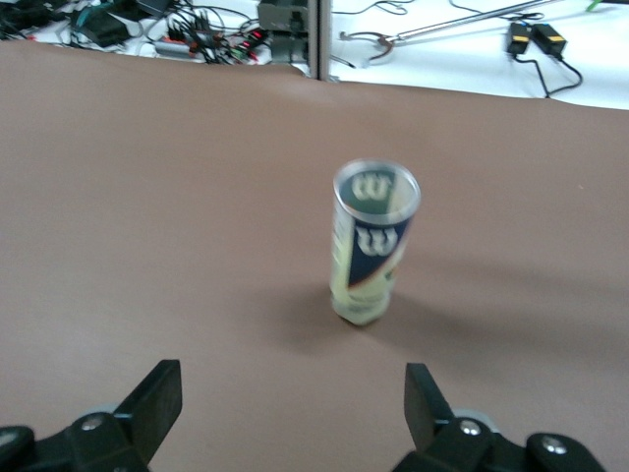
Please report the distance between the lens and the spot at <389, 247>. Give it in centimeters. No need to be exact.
37 centimeters.
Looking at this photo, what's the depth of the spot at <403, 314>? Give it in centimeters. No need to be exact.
50 centimeters.
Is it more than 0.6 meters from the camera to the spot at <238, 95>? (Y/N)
Y.
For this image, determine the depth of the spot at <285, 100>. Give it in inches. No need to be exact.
31 inches.
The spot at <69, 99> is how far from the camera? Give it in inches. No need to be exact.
31 inches.
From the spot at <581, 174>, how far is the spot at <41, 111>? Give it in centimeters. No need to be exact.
104 centimeters.
